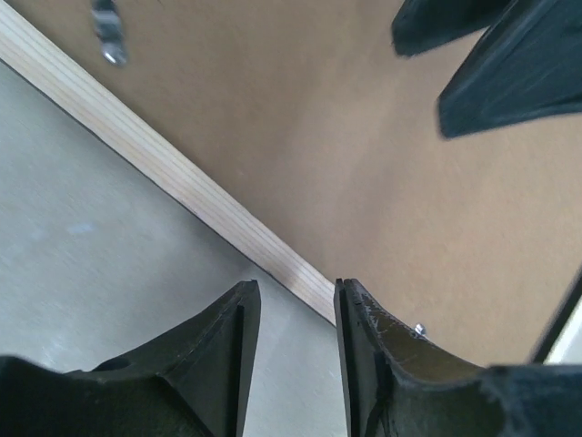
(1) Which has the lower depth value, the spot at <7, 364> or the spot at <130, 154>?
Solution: spot at <7, 364>
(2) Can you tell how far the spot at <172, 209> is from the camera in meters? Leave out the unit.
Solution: 0.167
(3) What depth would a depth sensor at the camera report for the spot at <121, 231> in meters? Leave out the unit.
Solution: 0.161
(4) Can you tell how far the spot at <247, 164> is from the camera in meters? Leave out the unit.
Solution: 0.168
